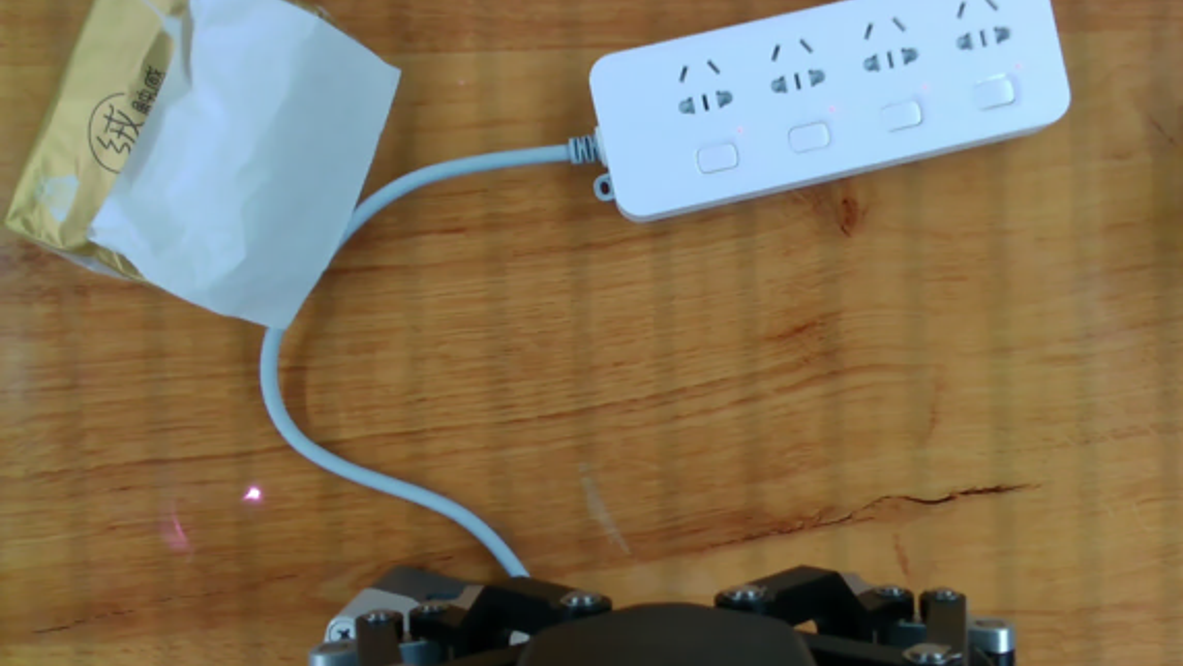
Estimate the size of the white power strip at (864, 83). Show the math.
Physical span ≈ 21.1 cm
Endpoints: (600, 144), (1058, 40)
Span in the image = √((1058 − 600)² + (144 − 40)²) = 470 px
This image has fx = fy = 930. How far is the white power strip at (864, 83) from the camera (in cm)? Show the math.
Depth = focal length × physical span / span in the image = 930 × 21.1 / 470 = 41.8 cm
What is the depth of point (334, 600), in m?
0.45
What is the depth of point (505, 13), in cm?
44.8
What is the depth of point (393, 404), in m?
0.45
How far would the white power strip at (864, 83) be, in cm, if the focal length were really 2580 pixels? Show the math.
Depth = focal length × physical span / span in the image = 2580 × 21.1 / 470 = 115.8 cm
